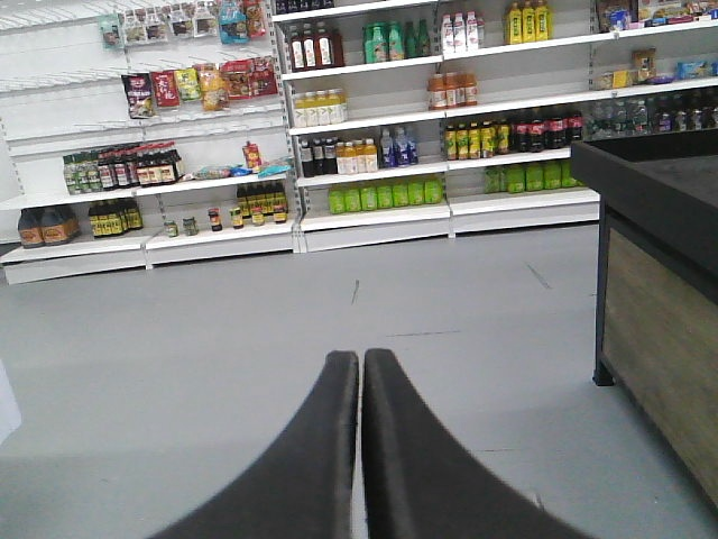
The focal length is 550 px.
Q: How much more distant from the viewpoint is the spot at pixel column 58, row 227 than the spot at pixel column 439, row 370?
(A) 266 cm (B) 152 cm
A: (B) 152 cm
Q: Tell me how far into the scene the spot at pixel column 387, row 133 sits, measured from the camera.
(A) 476 cm (B) 319 cm
A: (B) 319 cm
Q: Is the spot at pixel column 422, row 72 in front of the spot at pixel column 435, row 515, as seen from the camera?
(A) No (B) Yes
A: (A) No
